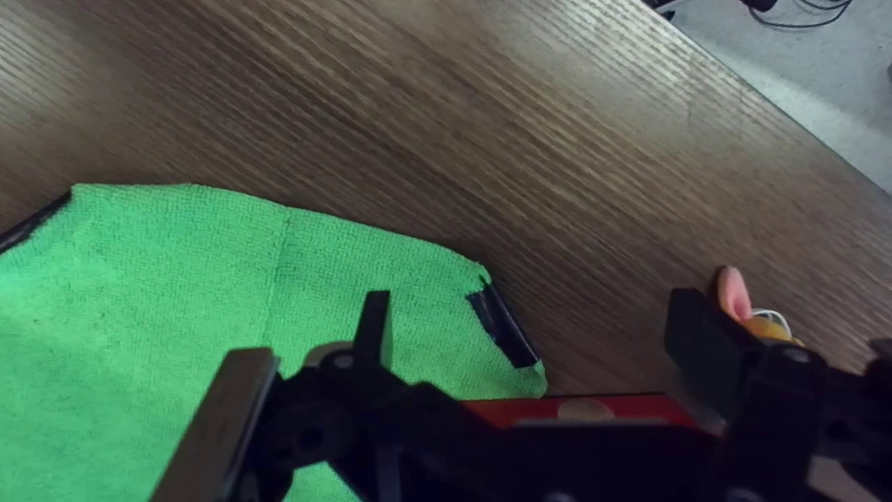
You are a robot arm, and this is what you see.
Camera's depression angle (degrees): 74
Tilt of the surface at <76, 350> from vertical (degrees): 88
